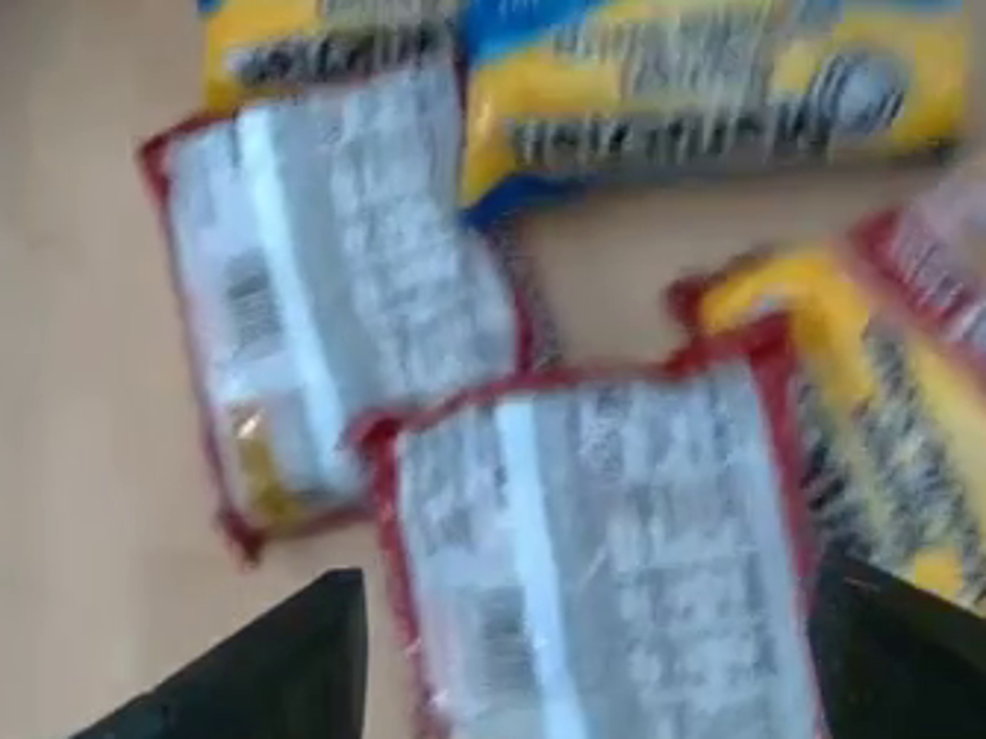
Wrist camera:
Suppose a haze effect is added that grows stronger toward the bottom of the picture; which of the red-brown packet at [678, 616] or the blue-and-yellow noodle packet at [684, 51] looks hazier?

the red-brown packet

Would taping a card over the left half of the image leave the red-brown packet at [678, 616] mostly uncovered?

yes

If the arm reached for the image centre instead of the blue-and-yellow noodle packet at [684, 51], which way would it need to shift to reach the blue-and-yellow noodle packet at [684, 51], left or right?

right

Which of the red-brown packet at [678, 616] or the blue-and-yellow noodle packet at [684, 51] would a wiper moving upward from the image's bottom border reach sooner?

the red-brown packet

